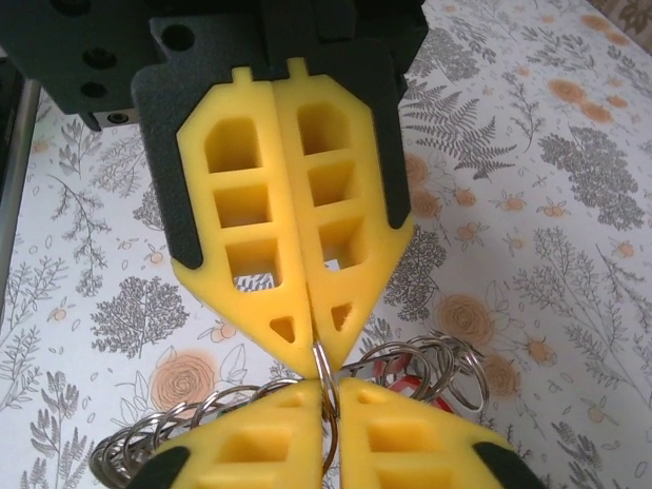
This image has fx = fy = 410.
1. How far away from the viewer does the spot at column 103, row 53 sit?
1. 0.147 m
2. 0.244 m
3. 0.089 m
3
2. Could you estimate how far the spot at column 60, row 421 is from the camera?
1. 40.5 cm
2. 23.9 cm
2
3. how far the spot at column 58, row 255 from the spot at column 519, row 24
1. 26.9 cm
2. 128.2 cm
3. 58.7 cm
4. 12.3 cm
3
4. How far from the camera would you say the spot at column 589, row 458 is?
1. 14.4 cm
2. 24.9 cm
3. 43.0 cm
2
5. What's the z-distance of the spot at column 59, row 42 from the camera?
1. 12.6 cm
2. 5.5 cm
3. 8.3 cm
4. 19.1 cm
3
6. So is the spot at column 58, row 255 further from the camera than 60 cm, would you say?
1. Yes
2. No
2
